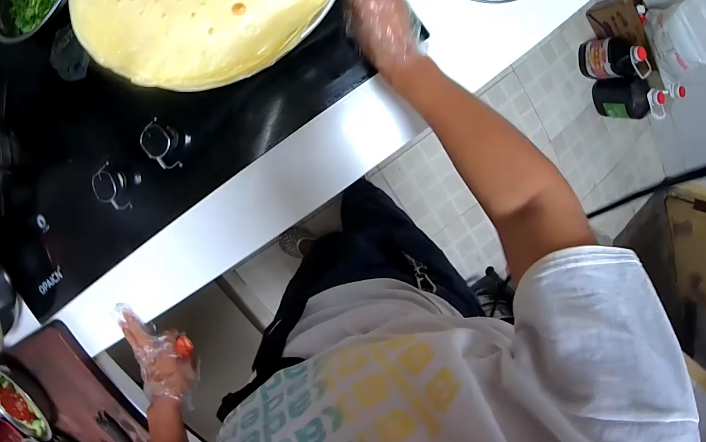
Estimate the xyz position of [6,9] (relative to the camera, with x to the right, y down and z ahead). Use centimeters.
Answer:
(-50.2, -29.9, 28.9)

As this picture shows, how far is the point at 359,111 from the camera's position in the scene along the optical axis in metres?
0.416

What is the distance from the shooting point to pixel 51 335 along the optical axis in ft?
1.477

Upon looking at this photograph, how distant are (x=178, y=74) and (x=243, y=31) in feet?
0.233

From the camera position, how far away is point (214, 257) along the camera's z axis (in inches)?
17.63

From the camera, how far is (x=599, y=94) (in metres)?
1.294

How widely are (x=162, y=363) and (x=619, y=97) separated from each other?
1.679 metres

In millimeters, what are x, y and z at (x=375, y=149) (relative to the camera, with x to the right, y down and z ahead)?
(27, -84, 431)

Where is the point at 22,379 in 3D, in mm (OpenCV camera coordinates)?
(-620, 349, 457)

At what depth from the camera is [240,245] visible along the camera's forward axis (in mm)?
444

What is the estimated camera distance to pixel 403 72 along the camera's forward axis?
1.094ft

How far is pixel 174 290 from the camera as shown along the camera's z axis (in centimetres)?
46.3

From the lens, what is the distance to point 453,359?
0.189 metres

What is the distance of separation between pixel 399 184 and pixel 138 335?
0.962 meters

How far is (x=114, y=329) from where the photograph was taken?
0.476 m
